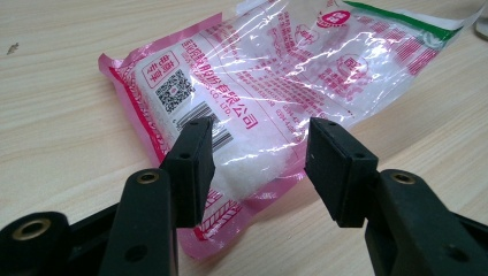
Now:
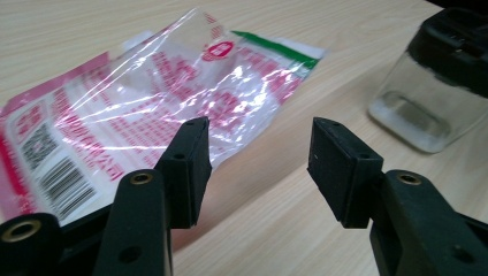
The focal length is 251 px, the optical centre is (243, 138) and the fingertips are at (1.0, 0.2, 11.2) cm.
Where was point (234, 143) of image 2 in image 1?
[361, 108]
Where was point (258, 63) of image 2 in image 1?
[382, 32]
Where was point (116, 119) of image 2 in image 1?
[243, 72]
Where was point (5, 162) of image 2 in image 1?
[134, 106]
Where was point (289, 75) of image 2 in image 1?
[419, 45]
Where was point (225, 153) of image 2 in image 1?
[353, 116]
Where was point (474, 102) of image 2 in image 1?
out of view
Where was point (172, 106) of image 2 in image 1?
[293, 67]
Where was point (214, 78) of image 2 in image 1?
[333, 44]
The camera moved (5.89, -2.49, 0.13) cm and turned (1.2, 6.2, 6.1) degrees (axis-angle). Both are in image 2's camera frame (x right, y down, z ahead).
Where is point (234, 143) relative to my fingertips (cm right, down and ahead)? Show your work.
Same point in image 1: (361, 108)
Lens distortion: small
Corrected for the turn = (361, 108) rotated by (-1.2, -6.2, -6.1) degrees = (326, 104)
Disparity in x = 326 - 234 = 92 px
Pixels from centre = 326 - 243 = 83 px
Depth = (focal length × move right - pixels from centre × move ahead) / disparity = (251 × 5.89 - 83 × 0.13) / 92 = (1478.39 - 10.79) / 92 = 1467.6 / 92 = 16.0 cm
Right of the camera = (x - centre x) × depth / focal length = (234 - 243) × 16.0 / 251 = -0.6 cm
Down from the camera = (y - centre y) × depth / focal length = (143 - 138) × 16.0 / 251 = 0.3 cm
From the fingertips = (right, down, depth) - fingertips = (-0.6, 0.3, 16.0) - (1.0, 0.2, 11.2) = (-1.6, 0.1, 4.8) cm
Between the fingers? no
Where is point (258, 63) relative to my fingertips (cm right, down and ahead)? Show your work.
Same point in image 1: (382, 32)
Lens distortion: small
Corrected for the turn = (382, 32) rotated by (-1.2, -6.2, -6.1) degrees = (337, 31)
Disparity in x = 337 - 258 = 79 px
Pixels from centre = 337 - 243 = 94 px
Depth = (focal length × move right - pixels from centre × move ahead) / disparity = (251 × 5.89 - 94 × 0.13) / 79 = (1478.39 - 12.22) / 79 = 1466.17 / 79 = 18.6 cm
Right of the camera = (x - centre x) × depth / focal length = (258 - 243) × 18.6 / 251 = 1.1 cm
Down from the camera = (y - centre y) × depth / focal length = (63 - 138) × 18.6 / 251 = -5.6 cm
From the fingertips = (right, down, depth) - fingertips = (1.1, -5.6, 18.6) - (1.0, 0.2, 11.2) = (0.1, -5.8, 7.4) cm
Between the fingers? no
